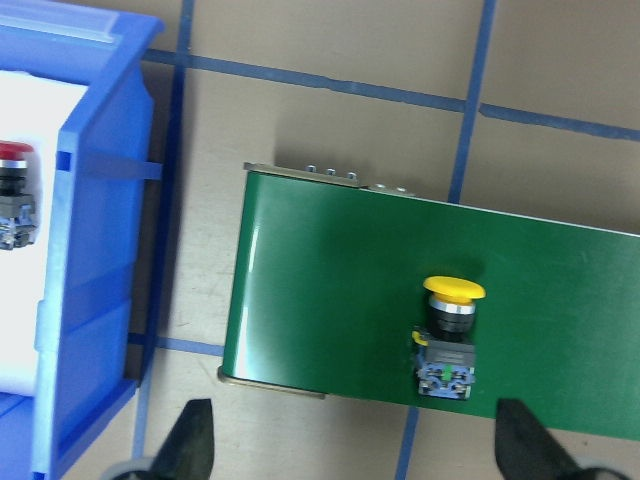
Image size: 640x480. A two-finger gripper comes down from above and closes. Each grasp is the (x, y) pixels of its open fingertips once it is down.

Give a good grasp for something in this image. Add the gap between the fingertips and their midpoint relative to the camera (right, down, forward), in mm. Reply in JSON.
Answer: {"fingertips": [[400, 328], [481, 342]], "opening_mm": 58, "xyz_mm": [83, 66, 326]}

